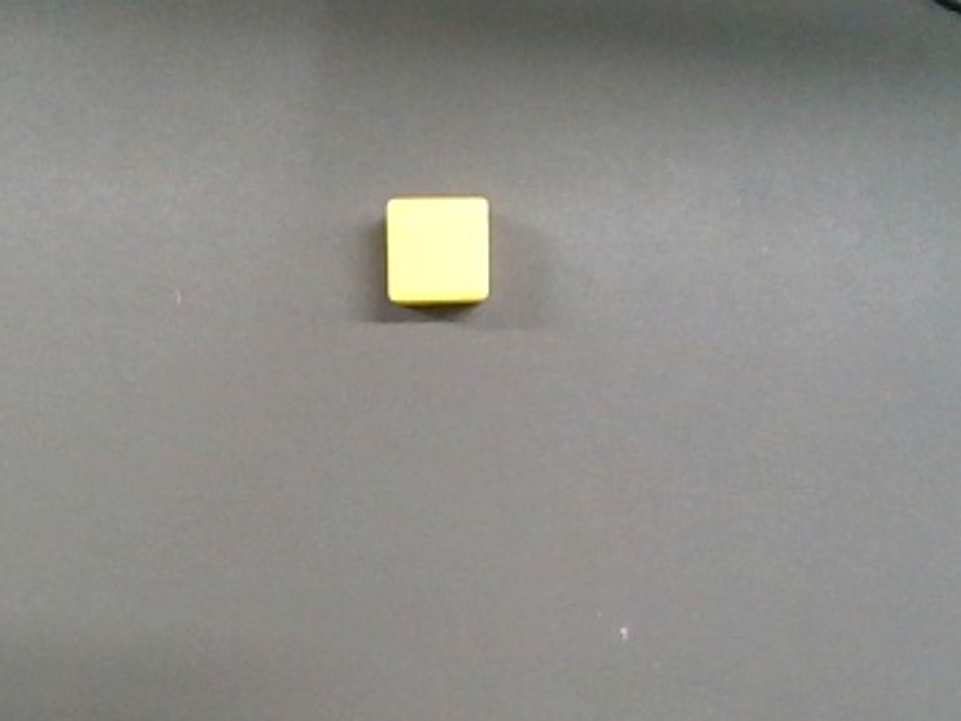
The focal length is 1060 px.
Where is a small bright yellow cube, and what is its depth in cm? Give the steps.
Position in the image: (438, 236)
Edge pixels: (436, 198), (436, 304)
Apparent size = 304 - 198 = 106 px
Actual size ≈ 5.2 cm
Depth = focal length × actual size / apparent size = 1060 × 5.2 / 106 = 52.0 cm
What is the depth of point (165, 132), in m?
0.570
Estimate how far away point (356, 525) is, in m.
0.593
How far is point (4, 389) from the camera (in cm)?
59.3
